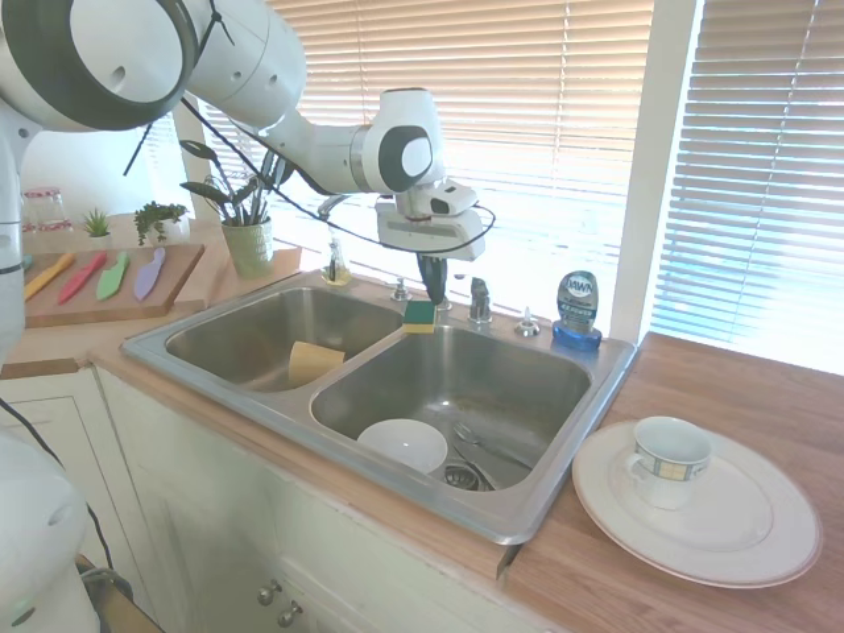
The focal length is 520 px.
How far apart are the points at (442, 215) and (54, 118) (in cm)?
49.6
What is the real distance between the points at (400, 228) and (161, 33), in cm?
54.1
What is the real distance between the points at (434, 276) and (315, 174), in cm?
25.8
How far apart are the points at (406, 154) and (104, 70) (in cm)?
40.4
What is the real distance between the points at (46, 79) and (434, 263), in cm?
59.4
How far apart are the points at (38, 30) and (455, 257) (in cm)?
58.1
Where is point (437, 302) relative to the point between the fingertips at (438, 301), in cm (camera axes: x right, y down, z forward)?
-0.3, 0.3, -1.3
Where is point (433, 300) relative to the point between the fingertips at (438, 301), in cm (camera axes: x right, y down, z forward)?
-0.9, -0.2, -1.0
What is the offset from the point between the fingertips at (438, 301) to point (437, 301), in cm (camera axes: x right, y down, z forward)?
-0.3, 0.0, -1.5
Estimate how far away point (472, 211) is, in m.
0.78
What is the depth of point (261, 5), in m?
0.46
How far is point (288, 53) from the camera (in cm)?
48.4
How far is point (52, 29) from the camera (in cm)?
29.6
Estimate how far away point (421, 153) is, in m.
0.70
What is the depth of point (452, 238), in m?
0.79
